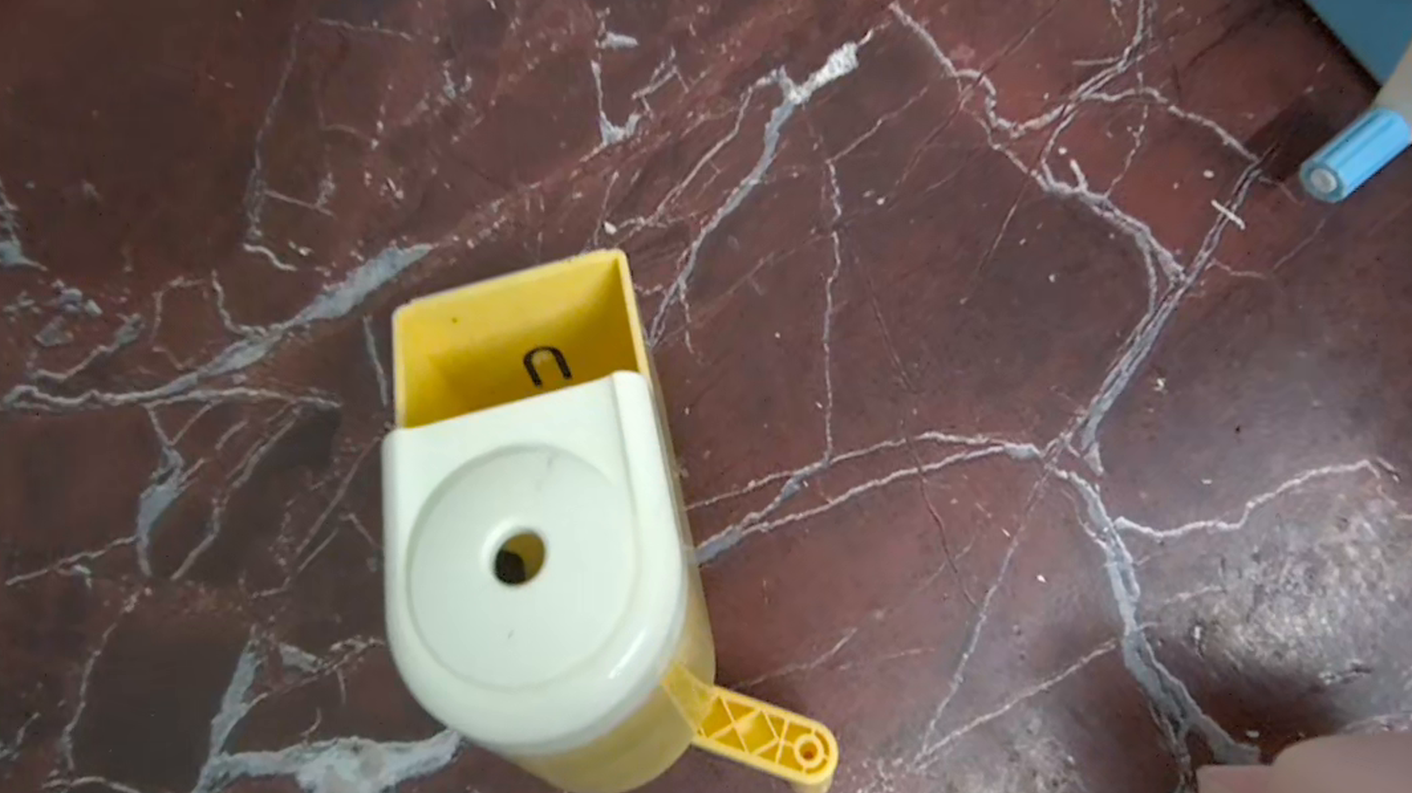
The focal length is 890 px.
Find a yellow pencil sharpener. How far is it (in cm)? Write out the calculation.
Location: (548, 626)
Opposite edges: (391, 646), (684, 518)
Apparent span = sqrt((684 - 391)**2 + (646 - 518)**2) = 320 px
True span ~ 4.8 cm
Distance = focal length * true span / apparent span = 890 * 4.8 / 320 = 13.3 cm
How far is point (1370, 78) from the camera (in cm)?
21.4
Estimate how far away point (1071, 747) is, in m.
0.203
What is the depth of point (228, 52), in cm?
23.3
